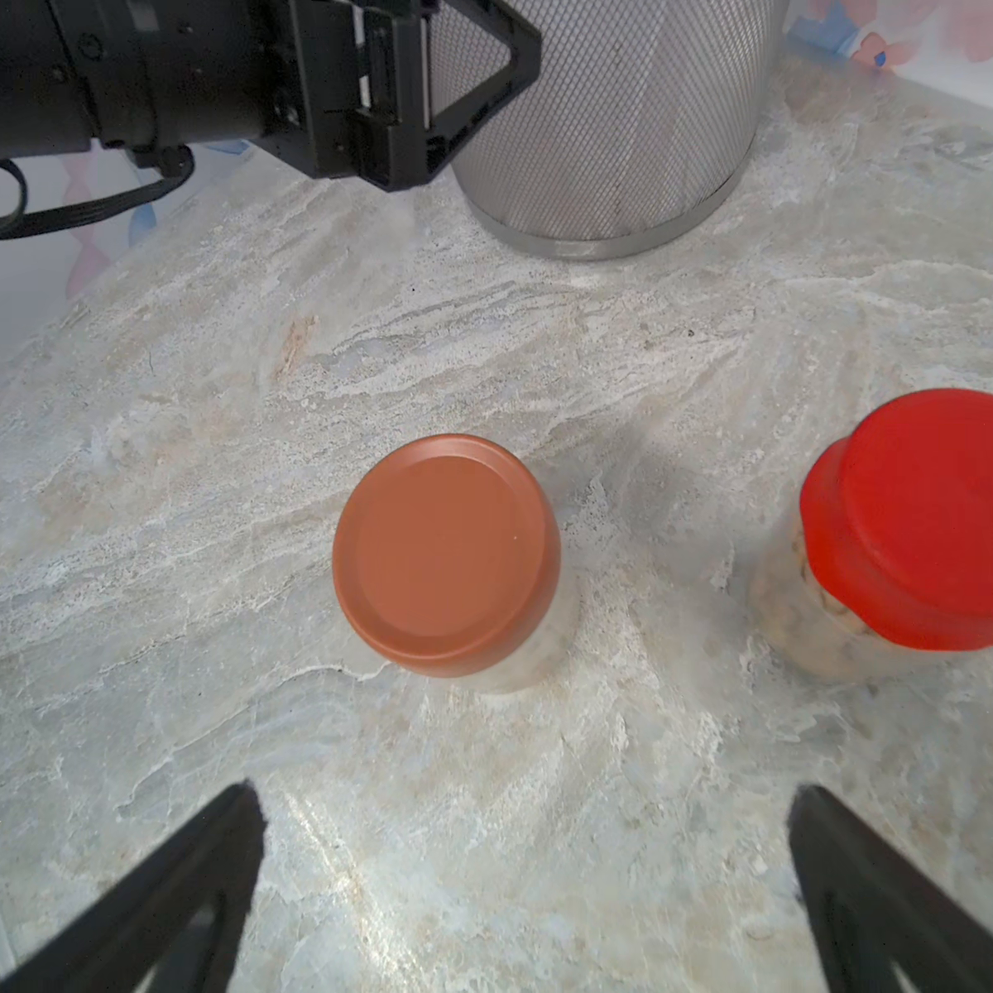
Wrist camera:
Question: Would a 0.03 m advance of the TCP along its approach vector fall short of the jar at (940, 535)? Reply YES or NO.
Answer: YES.

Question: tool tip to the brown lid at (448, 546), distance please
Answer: About 0.114 m.

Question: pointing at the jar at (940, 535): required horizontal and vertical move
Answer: Right 0.112 m / up 0.010 m.

